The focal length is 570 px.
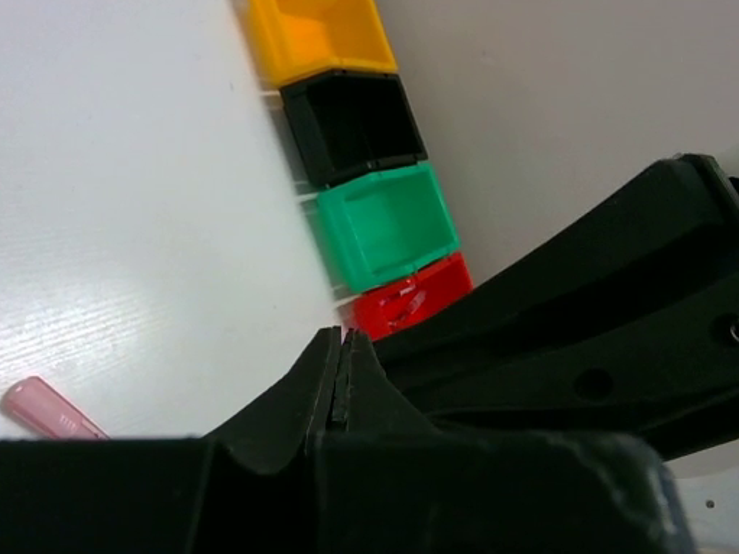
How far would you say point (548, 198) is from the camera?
81.6cm

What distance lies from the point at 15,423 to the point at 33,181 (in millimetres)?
178

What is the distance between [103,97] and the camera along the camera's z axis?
0.488 meters

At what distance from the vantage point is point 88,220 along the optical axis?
45.2cm

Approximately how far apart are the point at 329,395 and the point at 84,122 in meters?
0.463

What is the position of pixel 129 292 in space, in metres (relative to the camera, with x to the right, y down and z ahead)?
(-0.197, 0.013, 0.463)

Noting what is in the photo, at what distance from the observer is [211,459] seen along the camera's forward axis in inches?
1.49

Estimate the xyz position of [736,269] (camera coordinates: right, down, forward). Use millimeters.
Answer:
(90, -2, 138)

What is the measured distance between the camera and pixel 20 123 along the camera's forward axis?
1.404 feet

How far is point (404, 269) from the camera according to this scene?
2.131 feet

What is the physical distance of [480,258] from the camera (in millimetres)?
895

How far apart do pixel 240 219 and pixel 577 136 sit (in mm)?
479

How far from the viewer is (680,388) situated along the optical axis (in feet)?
0.434

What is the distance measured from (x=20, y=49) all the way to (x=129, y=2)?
0.436 feet

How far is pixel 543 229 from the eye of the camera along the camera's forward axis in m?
0.827

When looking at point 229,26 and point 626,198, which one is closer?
point 626,198

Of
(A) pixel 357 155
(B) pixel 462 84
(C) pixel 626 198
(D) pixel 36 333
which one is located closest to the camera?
(C) pixel 626 198

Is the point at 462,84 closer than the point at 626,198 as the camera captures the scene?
No

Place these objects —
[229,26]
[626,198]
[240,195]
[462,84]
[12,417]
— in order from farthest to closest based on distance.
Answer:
[462,84] > [229,26] > [240,195] > [12,417] > [626,198]

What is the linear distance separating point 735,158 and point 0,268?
1.417 ft

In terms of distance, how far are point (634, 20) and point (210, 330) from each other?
2.071 feet

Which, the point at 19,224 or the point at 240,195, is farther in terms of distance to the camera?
the point at 240,195

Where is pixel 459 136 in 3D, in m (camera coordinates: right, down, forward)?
(0.138, -0.216, 0.871)
